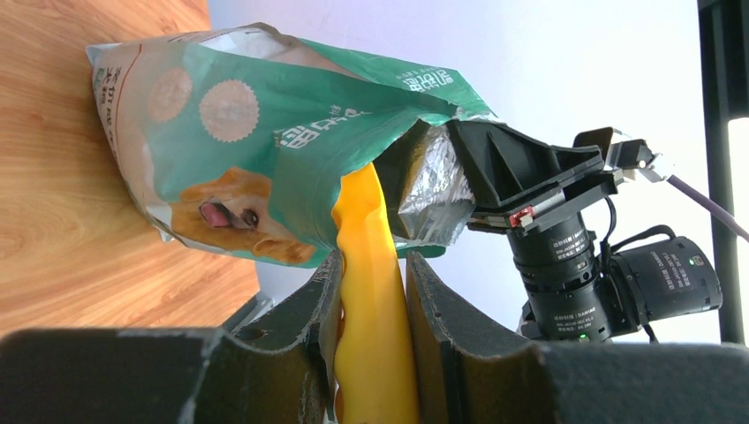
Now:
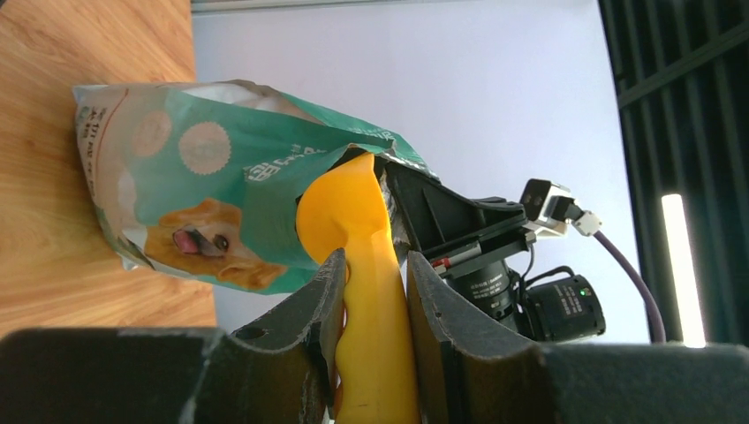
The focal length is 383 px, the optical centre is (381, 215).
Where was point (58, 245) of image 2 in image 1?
[87, 227]
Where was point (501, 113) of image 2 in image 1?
[555, 39]
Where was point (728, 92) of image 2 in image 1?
out of view
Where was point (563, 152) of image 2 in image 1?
[628, 82]
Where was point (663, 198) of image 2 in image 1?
[729, 124]
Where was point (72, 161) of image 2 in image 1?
[88, 132]
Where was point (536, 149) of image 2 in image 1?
[596, 81]
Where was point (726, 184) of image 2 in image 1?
out of view
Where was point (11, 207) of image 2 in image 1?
[29, 193]
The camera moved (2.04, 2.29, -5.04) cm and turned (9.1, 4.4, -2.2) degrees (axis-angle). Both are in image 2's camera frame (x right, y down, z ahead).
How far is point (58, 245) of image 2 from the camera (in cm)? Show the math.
In image 1: (87, 227)
Lens distortion: small
Without the rotation = (87, 227) rotated by (-9.1, -4.4, 2.2) degrees = (30, 279)
Shift in y = 279 - 245 = 34 px
Pixels from centre = 279 - 215 = 64 px
Depth = (focal length * move down - pixels from centre * move ahead) / shift = (383 * 2.29 - 64 * (-5.04)) / 34 = (877.07 - (-322.56)) / 34 = 1199.63 / 34 = 35.3 cm
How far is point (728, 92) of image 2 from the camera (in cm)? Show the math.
In image 1: out of view, so can't triangulate
Estimated depth ≈ 168.4 cm
